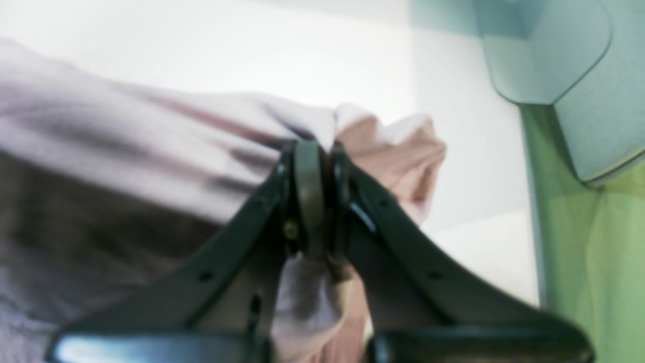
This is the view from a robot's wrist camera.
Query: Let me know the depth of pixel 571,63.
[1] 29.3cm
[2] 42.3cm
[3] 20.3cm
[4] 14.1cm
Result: [1] 29.3cm
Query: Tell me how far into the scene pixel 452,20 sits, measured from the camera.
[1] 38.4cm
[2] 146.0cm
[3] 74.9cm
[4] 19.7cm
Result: [1] 38.4cm
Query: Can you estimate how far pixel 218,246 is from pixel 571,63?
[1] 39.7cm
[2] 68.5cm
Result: [1] 39.7cm
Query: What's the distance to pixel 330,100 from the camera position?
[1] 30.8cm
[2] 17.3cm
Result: [1] 30.8cm
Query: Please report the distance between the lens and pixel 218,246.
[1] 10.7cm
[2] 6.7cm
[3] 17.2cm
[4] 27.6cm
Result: [2] 6.7cm
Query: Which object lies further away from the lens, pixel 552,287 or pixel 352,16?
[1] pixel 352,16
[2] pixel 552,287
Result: [1] pixel 352,16
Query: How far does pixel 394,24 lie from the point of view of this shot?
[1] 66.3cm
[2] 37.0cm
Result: [2] 37.0cm
